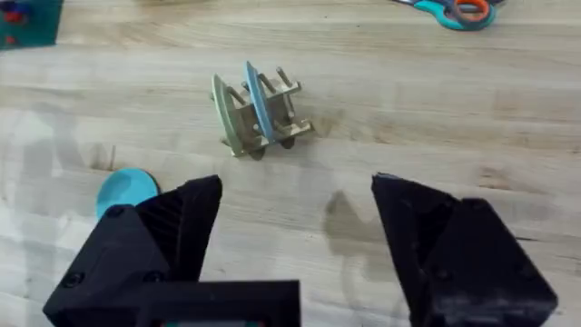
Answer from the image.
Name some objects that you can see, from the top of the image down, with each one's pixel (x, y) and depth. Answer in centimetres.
- dark green mat: [41, 28], 65.5 cm
- blue plate: [258, 97], 40.1 cm
- green plate: [224, 104], 41.4 cm
- turquoise round plate: [128, 186], 54.4 cm

